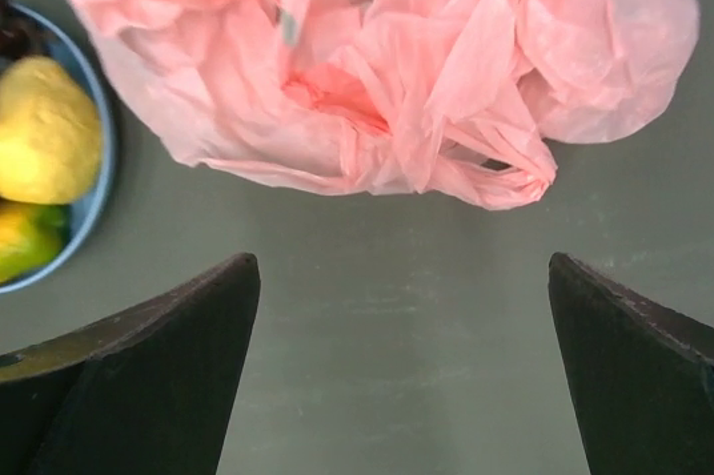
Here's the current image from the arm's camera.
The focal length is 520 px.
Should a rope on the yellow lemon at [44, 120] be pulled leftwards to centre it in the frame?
No.
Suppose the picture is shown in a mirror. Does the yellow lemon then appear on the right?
Yes.
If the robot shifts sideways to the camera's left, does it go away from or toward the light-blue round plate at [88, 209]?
Toward.
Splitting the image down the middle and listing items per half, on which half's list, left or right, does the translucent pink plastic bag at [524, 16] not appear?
Left.
